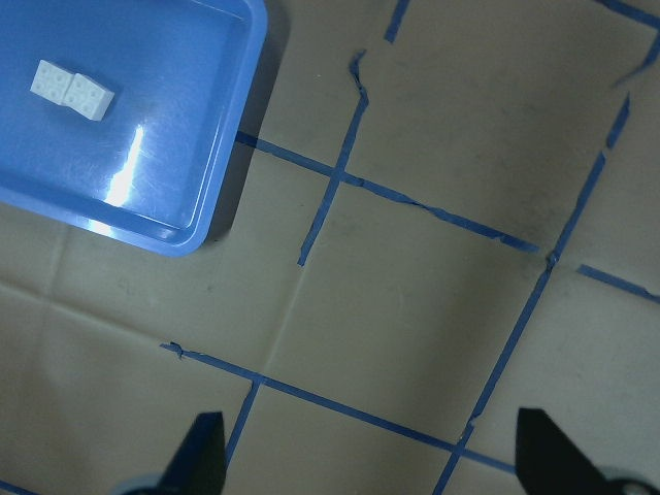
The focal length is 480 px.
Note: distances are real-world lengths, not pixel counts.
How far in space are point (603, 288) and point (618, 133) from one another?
0.512ft

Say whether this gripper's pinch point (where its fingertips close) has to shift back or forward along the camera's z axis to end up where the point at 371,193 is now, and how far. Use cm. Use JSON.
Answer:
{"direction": "forward", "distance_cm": 32.5}

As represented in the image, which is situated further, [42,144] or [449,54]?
[42,144]

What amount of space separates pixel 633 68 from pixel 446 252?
24.6cm

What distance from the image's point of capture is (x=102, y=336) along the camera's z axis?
52.8cm

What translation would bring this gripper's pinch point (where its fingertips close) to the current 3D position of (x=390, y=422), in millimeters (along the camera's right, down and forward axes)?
(53, 137, 375)

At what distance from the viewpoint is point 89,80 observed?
0.458 meters

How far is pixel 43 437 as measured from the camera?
55.7cm

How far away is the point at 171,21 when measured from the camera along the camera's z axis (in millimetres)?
460

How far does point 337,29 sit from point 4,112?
34.7cm

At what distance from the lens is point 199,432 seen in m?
0.131

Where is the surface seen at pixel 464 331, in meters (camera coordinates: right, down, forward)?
(0.141, 0.089, 0.510)

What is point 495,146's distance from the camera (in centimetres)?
47.1

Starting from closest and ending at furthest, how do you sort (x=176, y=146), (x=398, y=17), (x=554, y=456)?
(x=554, y=456) < (x=398, y=17) < (x=176, y=146)

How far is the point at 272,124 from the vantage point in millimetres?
476

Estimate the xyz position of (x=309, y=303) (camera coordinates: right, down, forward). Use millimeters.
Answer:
(-24, 60, 511)

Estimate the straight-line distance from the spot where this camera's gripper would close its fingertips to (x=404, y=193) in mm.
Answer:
348

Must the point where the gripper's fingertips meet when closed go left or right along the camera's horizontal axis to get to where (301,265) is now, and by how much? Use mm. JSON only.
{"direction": "left", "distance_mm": 44}

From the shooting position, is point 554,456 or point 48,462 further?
point 48,462

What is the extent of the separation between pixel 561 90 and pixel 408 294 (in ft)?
0.813

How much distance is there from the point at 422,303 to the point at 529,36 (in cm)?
27.9

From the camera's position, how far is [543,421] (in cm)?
13.3

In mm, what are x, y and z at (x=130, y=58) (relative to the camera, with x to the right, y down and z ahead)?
(-198, -186, 469)

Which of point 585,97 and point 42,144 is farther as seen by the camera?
point 42,144

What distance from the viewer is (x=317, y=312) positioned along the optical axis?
512 mm

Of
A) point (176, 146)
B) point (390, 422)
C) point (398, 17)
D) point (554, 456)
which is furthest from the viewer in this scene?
point (390, 422)

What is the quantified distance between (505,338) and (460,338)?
48mm
